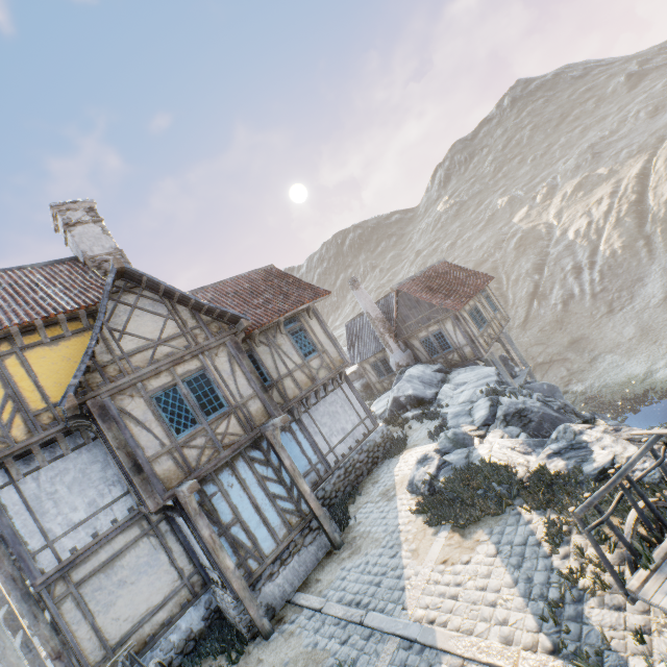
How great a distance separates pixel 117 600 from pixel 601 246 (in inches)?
1943

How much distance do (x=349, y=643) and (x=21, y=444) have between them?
28.7ft

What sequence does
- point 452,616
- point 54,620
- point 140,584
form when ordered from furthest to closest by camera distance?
1. point 140,584
2. point 54,620
3. point 452,616

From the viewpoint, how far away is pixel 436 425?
12781 millimetres

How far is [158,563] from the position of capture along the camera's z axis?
9.29 meters

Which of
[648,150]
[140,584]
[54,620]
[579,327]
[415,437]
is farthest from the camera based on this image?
[648,150]

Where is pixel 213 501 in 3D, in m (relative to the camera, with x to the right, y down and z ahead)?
(-3.14, 4.39, 8.70)

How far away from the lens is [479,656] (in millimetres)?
4793

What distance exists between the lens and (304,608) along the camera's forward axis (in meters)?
8.05

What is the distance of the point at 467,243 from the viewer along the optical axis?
227ft

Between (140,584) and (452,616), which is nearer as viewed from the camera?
(452,616)

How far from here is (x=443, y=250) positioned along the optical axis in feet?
249

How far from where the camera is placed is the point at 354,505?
11352 mm

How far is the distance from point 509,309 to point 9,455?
1886 inches

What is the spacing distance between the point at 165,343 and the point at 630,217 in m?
48.8

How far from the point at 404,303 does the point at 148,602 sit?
56.1ft

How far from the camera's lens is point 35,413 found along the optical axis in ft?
28.1

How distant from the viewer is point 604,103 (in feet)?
234

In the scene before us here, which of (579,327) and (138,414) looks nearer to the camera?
(138,414)

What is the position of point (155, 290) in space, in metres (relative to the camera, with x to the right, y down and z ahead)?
(-5.14, -1.25, 9.66)

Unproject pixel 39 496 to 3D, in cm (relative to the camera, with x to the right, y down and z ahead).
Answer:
(-744, 412, 843)

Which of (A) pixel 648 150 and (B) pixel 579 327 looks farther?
(A) pixel 648 150

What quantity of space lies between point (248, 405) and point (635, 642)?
871 cm
